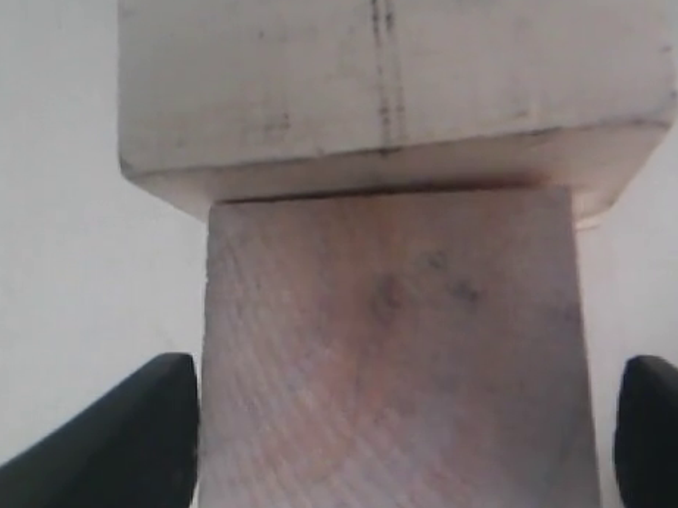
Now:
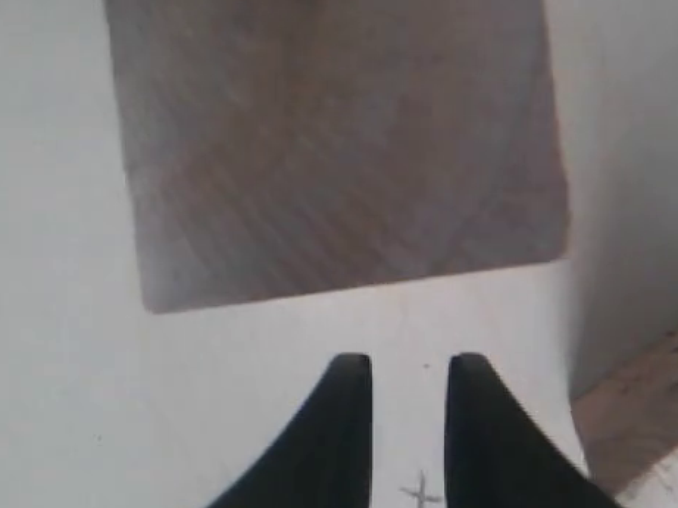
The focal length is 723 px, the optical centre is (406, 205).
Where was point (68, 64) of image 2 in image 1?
[139, 296]
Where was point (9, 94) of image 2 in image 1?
[79, 317]
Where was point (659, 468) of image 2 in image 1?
out of view
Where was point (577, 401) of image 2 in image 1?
out of view
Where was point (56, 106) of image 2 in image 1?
[120, 334]
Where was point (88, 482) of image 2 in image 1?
out of view
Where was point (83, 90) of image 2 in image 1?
[148, 322]
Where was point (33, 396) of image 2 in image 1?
out of view
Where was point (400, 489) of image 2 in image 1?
out of view
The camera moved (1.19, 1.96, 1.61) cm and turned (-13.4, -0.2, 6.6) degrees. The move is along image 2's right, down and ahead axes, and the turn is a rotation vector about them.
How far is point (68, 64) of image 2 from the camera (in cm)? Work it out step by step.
Match in image 1: (139, 296)
Lens distortion: small
Corrected for the turn = (139, 296) rotated by (13.4, 0.2, -6.6) degrees = (146, 156)
Shift in y = 156 - 64 = 92 px
Pixels from centre = 156 - 205 = -49 px
Depth = (focal length * move down - pixels from centre * move ahead) / shift = (723 * 1.96 - (-49) * 1.61) / 92 = (1417.08 - (-78.89)) / 92 = 1495.97 / 92 = 16.3 cm
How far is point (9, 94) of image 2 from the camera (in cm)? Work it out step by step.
Match in image 1: (79, 317)
Lens distortion: small
Corrected for the turn = (79, 317) rotated by (13.4, 0.2, -6.6) degrees = (92, 183)
Shift in y = 183 - 94 = 89 px
Pixels from centre = 183 - 205 = -22 px
Depth = (focal length * move down - pixels from centre * move ahead) / shift = (723 * 1.96 - (-22) * 1.61) / 89 = (1417.08 - (-35.42)) / 89 = 1452.5 / 89 = 16.3 cm
